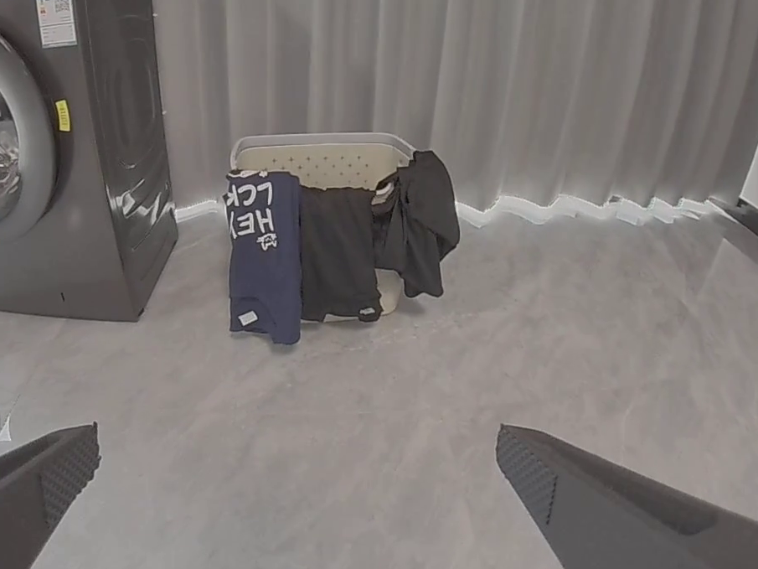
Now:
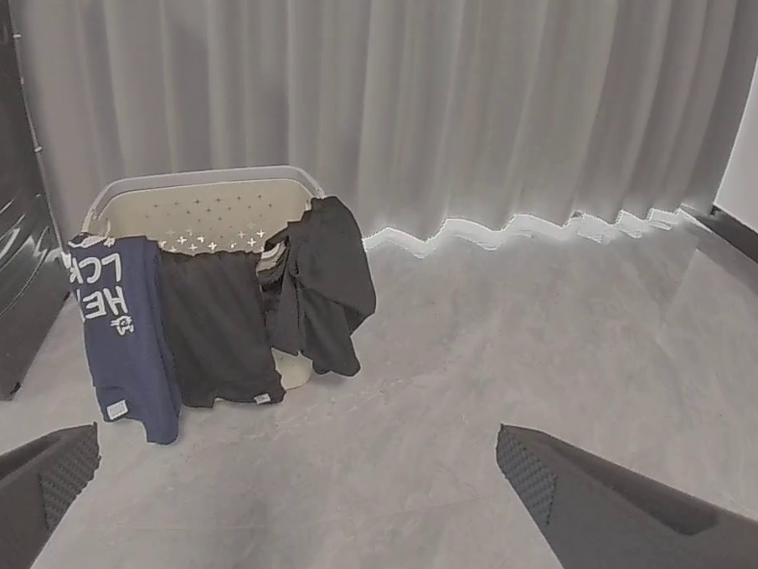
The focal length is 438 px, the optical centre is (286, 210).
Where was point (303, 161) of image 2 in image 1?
[392, 132]
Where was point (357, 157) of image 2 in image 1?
[429, 135]
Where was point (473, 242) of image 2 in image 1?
[523, 217]
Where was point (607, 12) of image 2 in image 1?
[644, 19]
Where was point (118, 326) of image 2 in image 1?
[263, 242]
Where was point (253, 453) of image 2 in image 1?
[354, 361]
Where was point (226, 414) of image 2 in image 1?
[330, 331]
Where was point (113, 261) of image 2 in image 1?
[266, 188]
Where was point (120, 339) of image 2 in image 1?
[263, 254]
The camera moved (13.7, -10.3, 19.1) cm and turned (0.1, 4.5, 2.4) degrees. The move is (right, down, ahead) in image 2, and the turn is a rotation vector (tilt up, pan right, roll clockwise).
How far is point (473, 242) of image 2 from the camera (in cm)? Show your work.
Same point in image 1: (523, 217)
Lens distortion: too large to triangulate
Estimated depth ≈ 126.0 cm
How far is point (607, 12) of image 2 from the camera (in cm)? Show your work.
Same point in image 1: (644, 19)
Lens distortion: too large to triangulate
Estimated depth ≈ 96.6 cm
